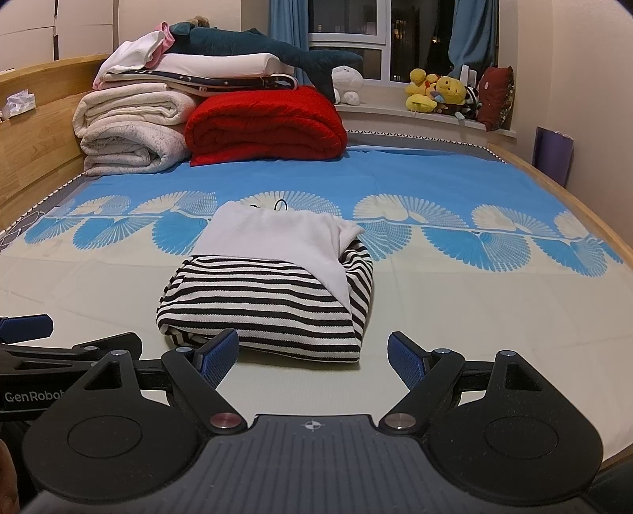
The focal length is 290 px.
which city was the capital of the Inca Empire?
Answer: Cusco
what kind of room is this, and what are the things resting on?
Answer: It's a bedroom, with the things resting on a bed that has a wooden frame.
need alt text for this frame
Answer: A robot gripper faces a folded striped garment on a bed, with rolled bedding piled behind it and plush toys by the window.
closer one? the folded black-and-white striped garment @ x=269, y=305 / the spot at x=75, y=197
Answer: The folded black-and-white striped garment @ x=269, y=305
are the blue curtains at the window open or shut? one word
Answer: Open
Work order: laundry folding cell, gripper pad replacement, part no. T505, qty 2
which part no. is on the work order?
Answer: T505
